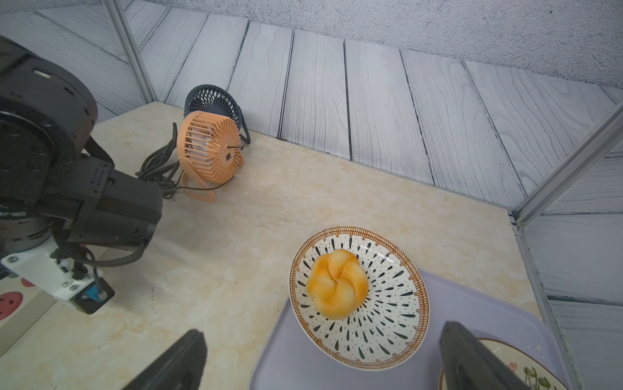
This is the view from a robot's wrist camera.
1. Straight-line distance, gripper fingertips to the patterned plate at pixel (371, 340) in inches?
~9.2 in
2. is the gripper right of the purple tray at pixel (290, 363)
yes
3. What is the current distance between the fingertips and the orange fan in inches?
~15.0 in
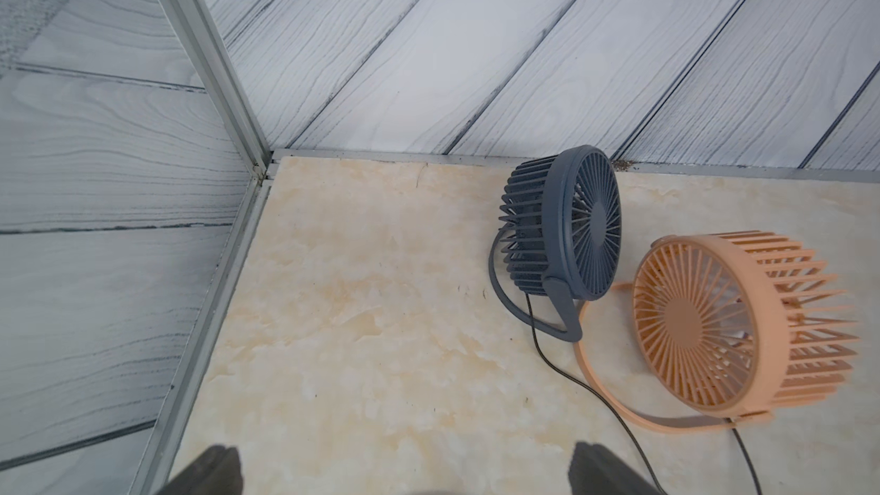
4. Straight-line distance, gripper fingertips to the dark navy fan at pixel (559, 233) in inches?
~9.2 in
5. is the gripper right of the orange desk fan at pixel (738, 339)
no
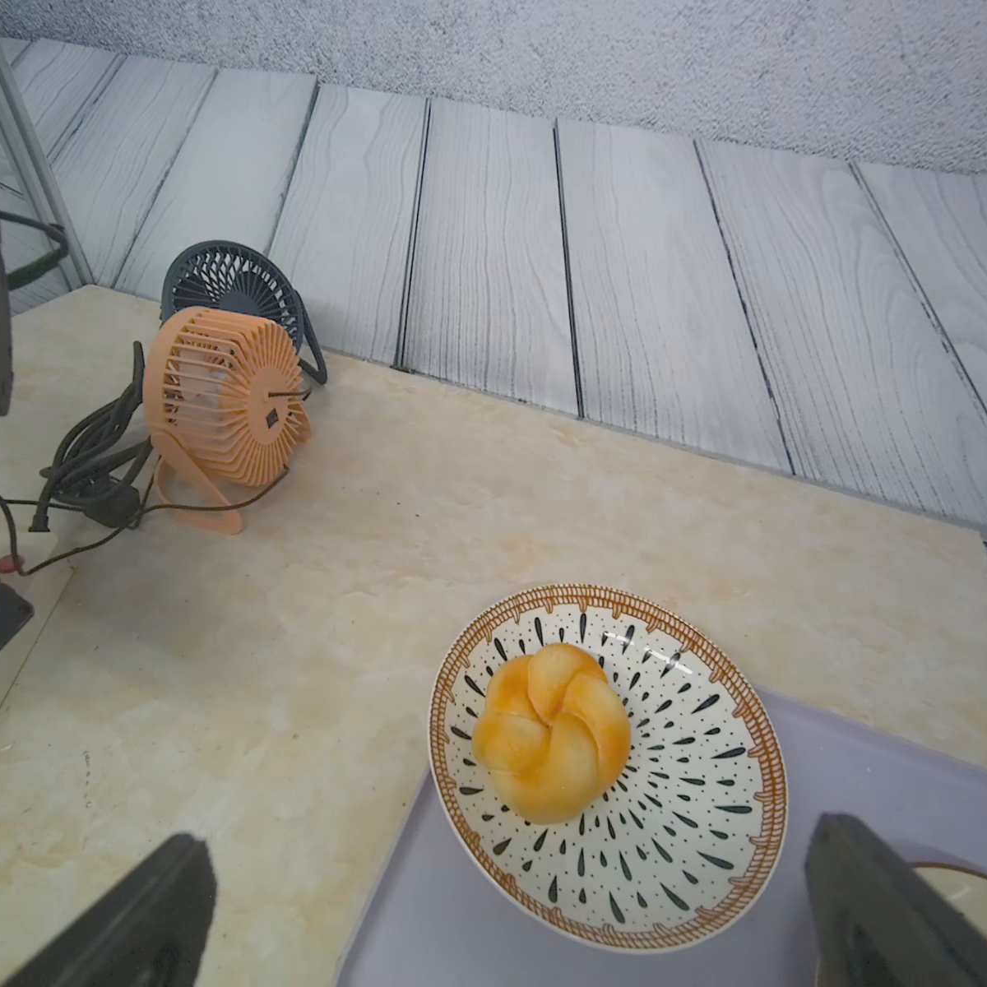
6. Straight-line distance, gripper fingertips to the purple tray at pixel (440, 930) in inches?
~8.9 in
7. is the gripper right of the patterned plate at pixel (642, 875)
no
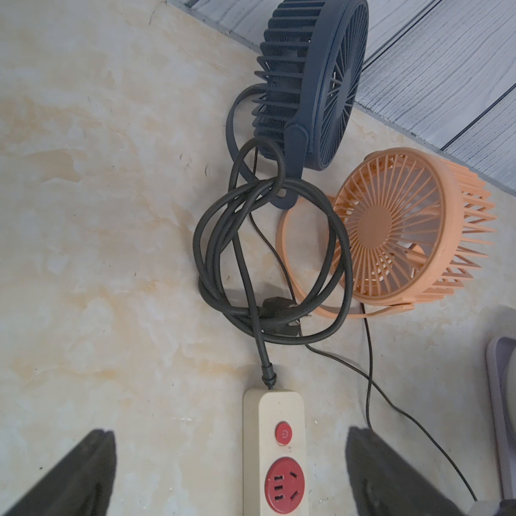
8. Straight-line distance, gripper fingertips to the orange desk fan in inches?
~8.9 in
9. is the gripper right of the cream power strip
no
